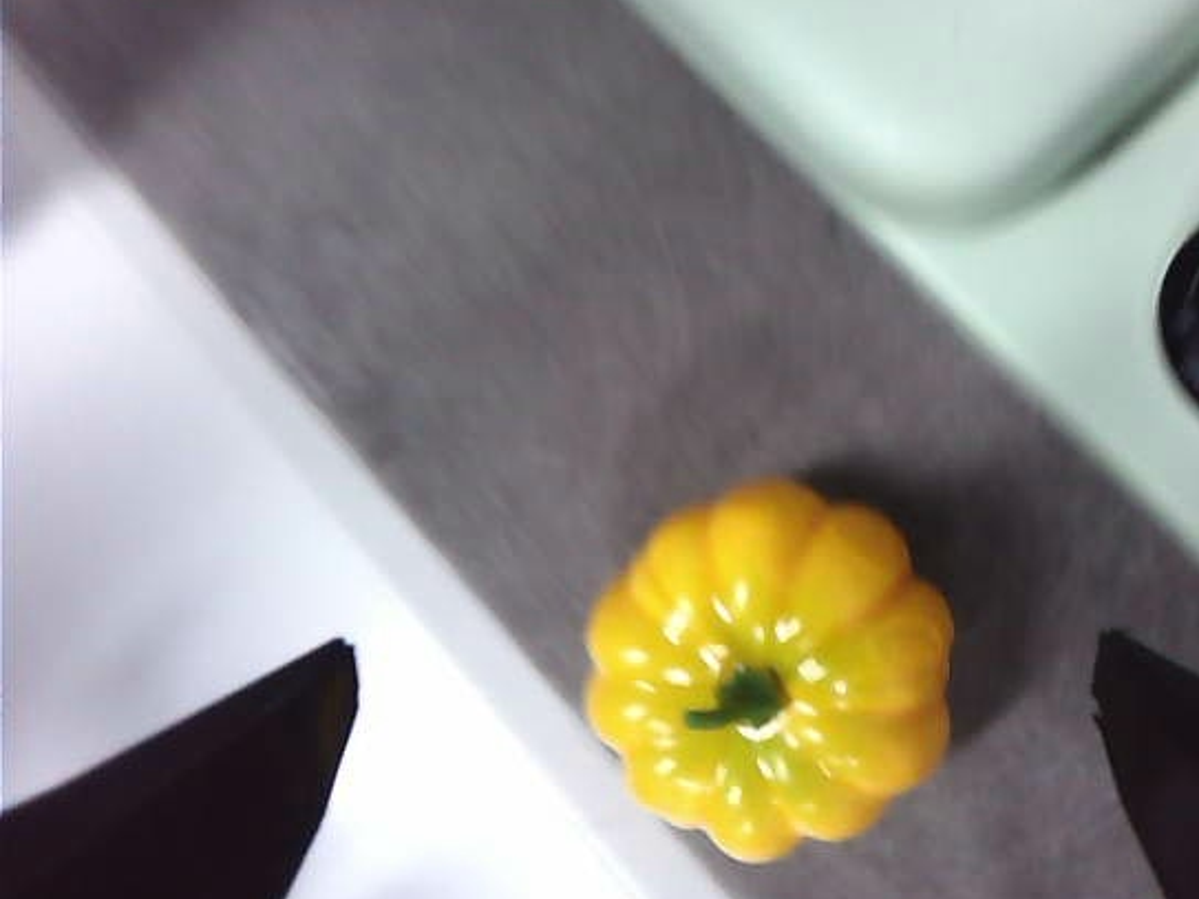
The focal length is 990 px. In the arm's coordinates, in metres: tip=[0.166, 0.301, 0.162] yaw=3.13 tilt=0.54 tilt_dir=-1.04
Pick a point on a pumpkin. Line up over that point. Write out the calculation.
Pumpkin: pixel (771, 665)
Going straight down, the gripper lands at: (854, 604)
Gap right in the image ≈ -0.018 m
Gap up in the image ≈ -0.013 m
Image right, in the arm's axes = (cos(yaw), sin(yaw)) = (cos(3.13), sin(3.13)) = (-1.000, 0.012)
Image up, in the arm's axes = (-sin(yaw), cos(yaw)) = (-0.012, -1.000)
Move = gap right · image right + gap up · image up = -0.018 · (-1.000, 0.012) + (-0.013) · (-0.012, -1.000) = (0.018, 0.013) m
Target = tip + move = (0.166, 0.301) + (0.018, 0.013) = (0.184, 0.314) m
Distance to move = √(0.018² + 0.013²) = 0.022 m
Already lined up (within 0.02 m)? 0.022 ≥ 0.02, so no
